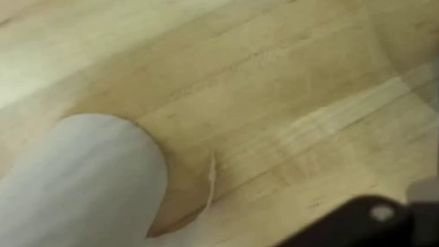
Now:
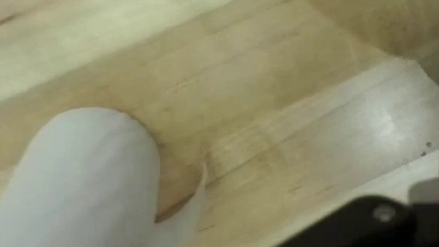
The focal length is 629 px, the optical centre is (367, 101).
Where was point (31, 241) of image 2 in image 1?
out of view
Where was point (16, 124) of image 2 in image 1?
[23, 129]
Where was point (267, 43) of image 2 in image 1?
[274, 47]
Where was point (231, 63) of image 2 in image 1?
[236, 68]
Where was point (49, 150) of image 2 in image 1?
[31, 165]
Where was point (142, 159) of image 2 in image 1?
[134, 175]
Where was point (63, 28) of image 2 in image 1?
[58, 32]
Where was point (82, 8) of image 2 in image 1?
[75, 10]
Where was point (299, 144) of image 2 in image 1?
[317, 158]
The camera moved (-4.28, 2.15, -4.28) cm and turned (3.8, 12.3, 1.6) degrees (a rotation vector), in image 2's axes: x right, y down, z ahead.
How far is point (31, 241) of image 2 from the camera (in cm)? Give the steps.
Match in image 1: out of view, so can't triangulate
Depth by eye ≈ 17.2 cm
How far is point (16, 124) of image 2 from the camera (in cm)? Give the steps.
Match in image 1: (23, 129)
Lens distortion: small
With the camera's turn undone = (23, 129) rotated by (-3.8, -12.3, -1.6) degrees = (-181, 193)
Shift in x = -181 - 16 = -197 px
Pixels from centre = -181 - 367 = -548 px
Depth = (focal length · move right - pixels from centre · move ahead) / shift = (629 · (-4.28) - (-548) · (-4.28)) / (-197) = (-2692.12 - 2345.44) / (-197) = -5037.56 / (-197) = 25.6 cm
